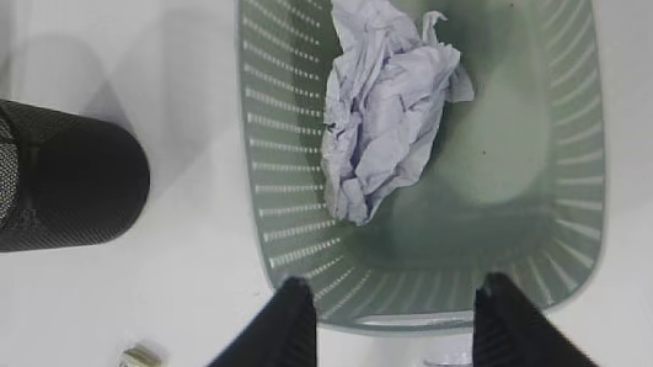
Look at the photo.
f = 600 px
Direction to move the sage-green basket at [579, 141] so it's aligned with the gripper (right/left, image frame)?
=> left
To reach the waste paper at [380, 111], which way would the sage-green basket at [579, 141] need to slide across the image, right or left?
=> left
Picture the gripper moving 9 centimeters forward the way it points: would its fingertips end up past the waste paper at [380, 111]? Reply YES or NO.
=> NO
